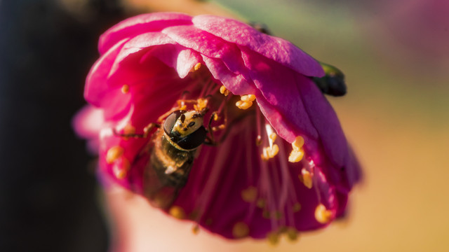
The true length of the flower petal @ (260, 43), not its pixel size, is 1.2 centimeters.
The distance of the flower petal @ (260, 43) from the hoverfly @ (172, 153) is about 1.5 centimeters.
